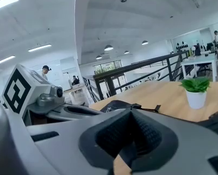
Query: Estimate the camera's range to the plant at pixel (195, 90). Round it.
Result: 9 inches
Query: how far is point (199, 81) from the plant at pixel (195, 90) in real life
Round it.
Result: 2 inches
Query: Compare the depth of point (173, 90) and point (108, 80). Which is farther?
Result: Point (108, 80)
